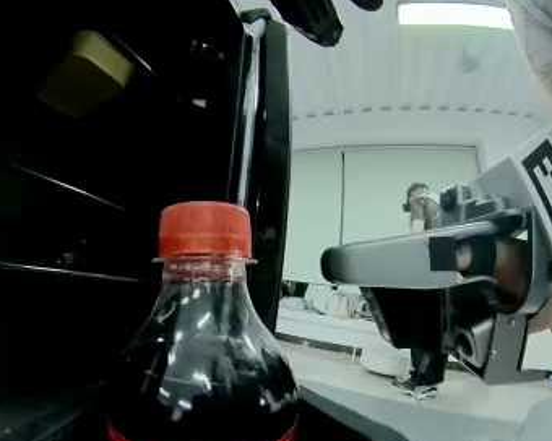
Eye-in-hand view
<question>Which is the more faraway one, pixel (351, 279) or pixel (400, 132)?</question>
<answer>pixel (400, 132)</answer>
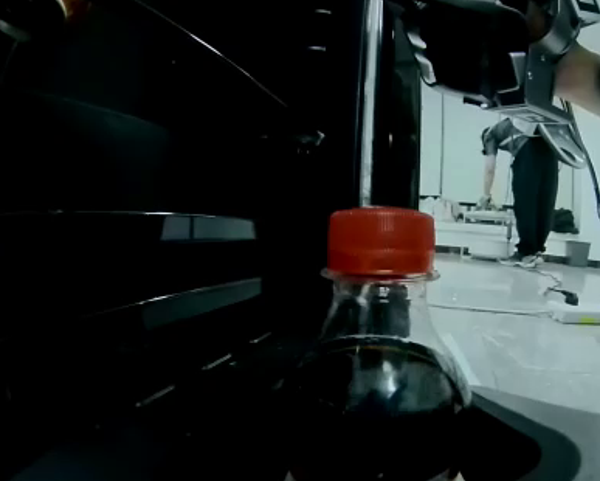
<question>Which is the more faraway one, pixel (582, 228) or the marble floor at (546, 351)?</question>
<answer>pixel (582, 228)</answer>
